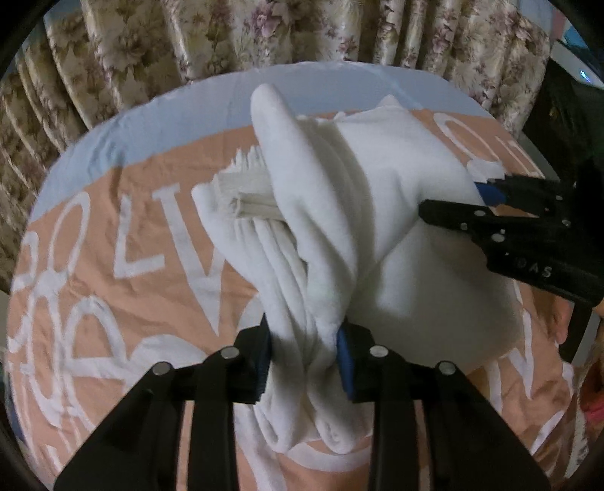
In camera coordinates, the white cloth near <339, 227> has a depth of 11.3 cm.
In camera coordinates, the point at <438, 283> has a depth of 12.6 cm.
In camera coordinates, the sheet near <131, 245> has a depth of 18.2 cm.
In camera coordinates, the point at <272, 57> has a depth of 44.8 cm.
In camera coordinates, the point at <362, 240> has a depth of 13.0 cm.
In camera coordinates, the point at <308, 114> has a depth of 27.3 cm.
